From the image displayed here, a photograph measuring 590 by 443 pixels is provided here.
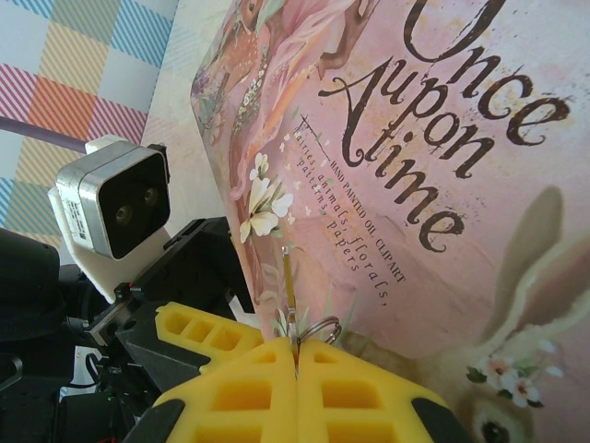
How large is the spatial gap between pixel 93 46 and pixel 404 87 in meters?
0.680

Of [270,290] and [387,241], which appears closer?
[387,241]

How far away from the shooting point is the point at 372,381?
6.9cm

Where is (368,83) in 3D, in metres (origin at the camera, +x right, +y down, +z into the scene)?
(0.023, -0.042, 0.108)

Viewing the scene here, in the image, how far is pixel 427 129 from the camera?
9.0 centimetres

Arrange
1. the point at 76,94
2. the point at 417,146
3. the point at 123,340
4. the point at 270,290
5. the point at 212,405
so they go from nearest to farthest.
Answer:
the point at 212,405 → the point at 417,146 → the point at 270,290 → the point at 123,340 → the point at 76,94

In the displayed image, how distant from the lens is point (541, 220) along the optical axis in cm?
6.7

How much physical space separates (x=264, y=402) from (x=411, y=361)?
3.5cm

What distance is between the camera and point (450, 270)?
0.079 m

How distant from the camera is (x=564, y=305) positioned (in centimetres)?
6.3

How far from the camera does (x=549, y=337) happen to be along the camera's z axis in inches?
2.50

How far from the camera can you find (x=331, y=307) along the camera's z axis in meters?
0.105

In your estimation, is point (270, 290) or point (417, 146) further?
point (270, 290)

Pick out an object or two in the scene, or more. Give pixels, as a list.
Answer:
- small ring (319, 328)
- key (290, 285)

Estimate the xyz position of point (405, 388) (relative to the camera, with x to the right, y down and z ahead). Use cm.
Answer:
(2.1, 3.0, 6.6)

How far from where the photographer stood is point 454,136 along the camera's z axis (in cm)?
8.4

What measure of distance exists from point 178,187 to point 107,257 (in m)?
0.301
